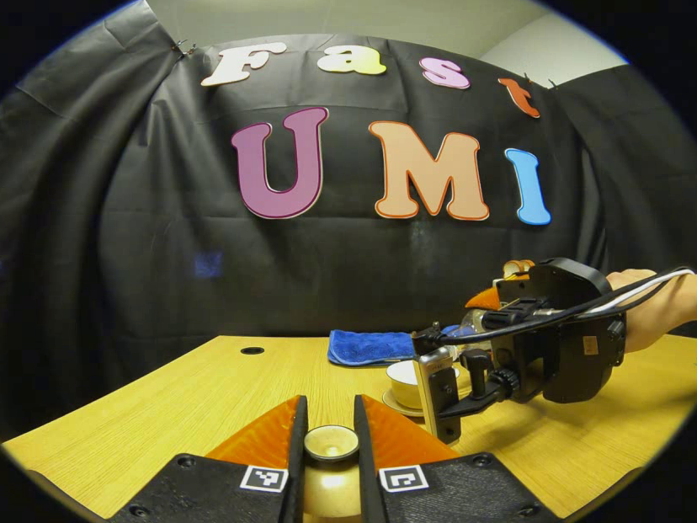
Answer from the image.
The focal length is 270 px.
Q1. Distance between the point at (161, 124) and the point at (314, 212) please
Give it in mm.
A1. It comes to 595 millimeters.

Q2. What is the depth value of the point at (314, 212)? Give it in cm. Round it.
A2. The camera is 65 centimeters from the point at (314, 212).

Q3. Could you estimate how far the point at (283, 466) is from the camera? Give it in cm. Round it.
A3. I'd say 7 centimeters.

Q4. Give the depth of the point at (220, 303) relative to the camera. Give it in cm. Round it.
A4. The camera is 63 centimeters from the point at (220, 303).

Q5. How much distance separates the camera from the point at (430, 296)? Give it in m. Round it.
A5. The depth is 0.67 meters.

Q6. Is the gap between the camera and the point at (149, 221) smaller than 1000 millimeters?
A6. Yep

